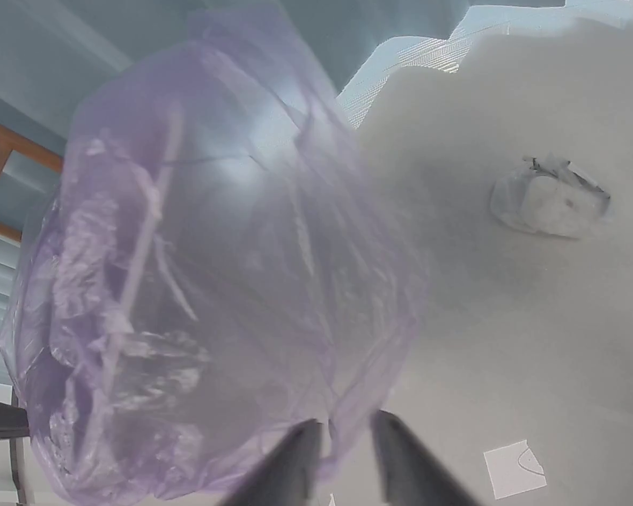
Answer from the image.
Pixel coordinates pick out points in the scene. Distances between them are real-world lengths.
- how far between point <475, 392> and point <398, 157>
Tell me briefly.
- ~0.280 m
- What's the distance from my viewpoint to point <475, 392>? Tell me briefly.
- Roughly 0.186 m.
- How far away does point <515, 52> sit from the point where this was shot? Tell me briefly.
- Roughly 0.294 m from the viewpoint.
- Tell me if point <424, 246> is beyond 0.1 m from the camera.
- Yes
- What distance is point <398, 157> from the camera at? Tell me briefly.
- It's 0.336 m away.
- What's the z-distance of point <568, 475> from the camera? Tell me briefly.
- Estimated at 0.116 m.
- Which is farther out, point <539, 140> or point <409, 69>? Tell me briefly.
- I think point <409, 69>.
